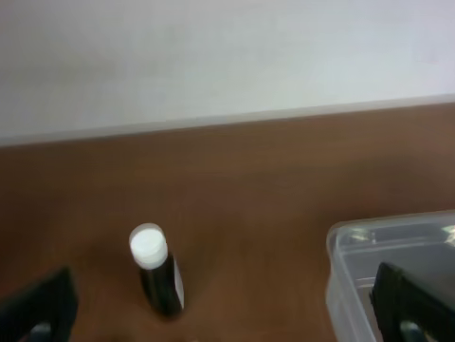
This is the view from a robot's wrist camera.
Want the white cap at (147, 238) farther from the image centre? Push it from which side, left or right? Answer: right
From the camera's perspective, should a hand pushing the white cap at (147, 238) sideways toward the gripper start on its right or left side? Answer: left
